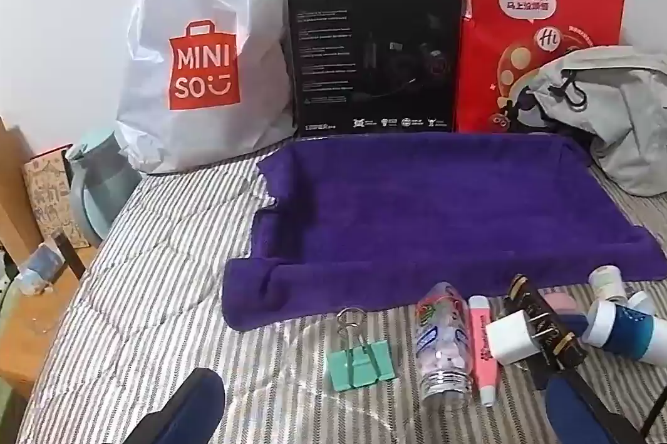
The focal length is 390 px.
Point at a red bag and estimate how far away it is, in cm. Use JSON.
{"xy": [536, 6], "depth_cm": 36.2}
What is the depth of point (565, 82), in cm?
37.4
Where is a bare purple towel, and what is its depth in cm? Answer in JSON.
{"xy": [369, 221], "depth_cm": 36.1}
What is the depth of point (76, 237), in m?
0.51
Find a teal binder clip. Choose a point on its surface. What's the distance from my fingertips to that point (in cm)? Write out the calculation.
Where the fingertips would meet: at (385, 361), depth ≈ 13.1 cm
Teal binder clip: at (362, 364), depth ≈ 24.6 cm
Forward = object depth - fingertip depth = 24.6 - 13.1 = 11.5 cm
Right of the fingertips ≈ -1.5 cm
Down from the fingertips ≈ 3.3 cm
Straight-line distance = sqrt(forward^2 + right^2 + down^2) = sqrt(11.5^2 + (-1.5)^2 + 3.3^2) = 12.1 cm
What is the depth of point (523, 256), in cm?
28.2
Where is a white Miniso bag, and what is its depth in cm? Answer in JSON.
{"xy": [205, 94], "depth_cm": 37.0}
